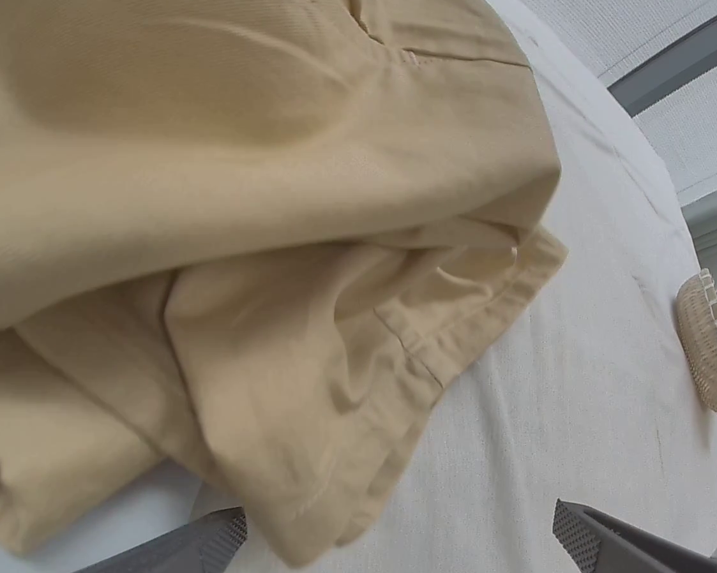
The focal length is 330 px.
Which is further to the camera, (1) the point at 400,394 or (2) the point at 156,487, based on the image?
(1) the point at 400,394

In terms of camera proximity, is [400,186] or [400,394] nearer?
[400,186]

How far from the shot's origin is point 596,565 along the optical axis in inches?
1.98

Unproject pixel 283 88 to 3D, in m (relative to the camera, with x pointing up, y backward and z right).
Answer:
(0.047, -0.073, -0.018)

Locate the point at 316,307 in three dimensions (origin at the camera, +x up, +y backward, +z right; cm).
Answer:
(-0.6, -9.0, -1.1)

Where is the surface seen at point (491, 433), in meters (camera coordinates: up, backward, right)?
(-0.083, -0.167, 0.076)

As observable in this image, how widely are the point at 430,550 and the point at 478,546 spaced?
0.108 feet

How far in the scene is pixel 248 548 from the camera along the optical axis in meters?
0.098

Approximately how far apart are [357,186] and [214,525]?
0.297ft

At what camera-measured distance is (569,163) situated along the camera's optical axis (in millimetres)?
359

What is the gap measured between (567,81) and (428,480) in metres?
0.767

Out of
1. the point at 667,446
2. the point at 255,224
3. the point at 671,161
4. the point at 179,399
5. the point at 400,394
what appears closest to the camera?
the point at 255,224

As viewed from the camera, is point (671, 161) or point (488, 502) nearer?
point (488, 502)

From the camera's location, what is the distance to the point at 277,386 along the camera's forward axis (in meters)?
0.080

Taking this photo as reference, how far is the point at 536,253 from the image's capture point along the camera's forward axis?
19.2 cm

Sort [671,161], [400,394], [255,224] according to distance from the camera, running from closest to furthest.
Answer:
[255,224] < [400,394] < [671,161]

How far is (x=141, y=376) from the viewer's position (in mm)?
74

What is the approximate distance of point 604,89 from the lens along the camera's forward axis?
0.883 meters

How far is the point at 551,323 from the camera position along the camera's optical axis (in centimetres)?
23.0

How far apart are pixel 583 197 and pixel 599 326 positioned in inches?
6.74

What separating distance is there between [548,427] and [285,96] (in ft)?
0.764

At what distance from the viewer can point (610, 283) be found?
309mm

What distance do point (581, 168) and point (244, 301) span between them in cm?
47.0
